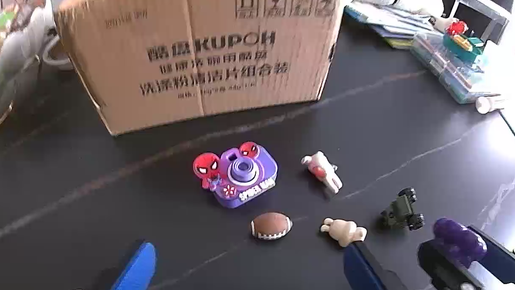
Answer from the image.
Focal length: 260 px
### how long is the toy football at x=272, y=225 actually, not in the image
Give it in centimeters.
3.0 cm.

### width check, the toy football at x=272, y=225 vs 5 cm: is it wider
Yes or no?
No.

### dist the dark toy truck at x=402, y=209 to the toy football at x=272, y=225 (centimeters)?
10.2 cm.

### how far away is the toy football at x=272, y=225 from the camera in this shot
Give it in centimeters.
18.8 cm.

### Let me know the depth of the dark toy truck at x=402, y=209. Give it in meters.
0.175 m.

